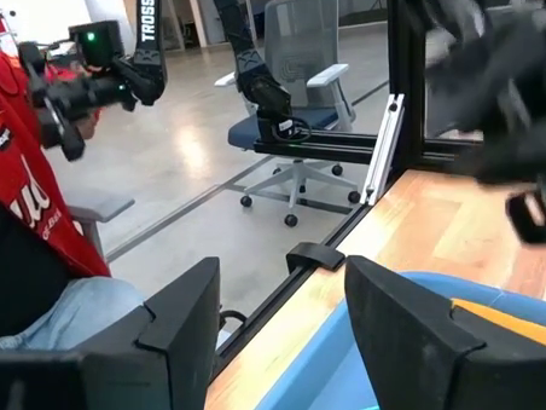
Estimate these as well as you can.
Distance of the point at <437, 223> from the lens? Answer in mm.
Approximately 443 millimetres.
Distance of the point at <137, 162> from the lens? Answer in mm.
Approximately 3345 millimetres.
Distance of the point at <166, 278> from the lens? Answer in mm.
Approximately 1824 millimetres.
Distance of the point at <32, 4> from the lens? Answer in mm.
Approximately 4245 millimetres.
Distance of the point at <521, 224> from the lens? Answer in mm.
Approximately 260 millimetres.
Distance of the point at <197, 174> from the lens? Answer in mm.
Approximately 2868 millimetres.
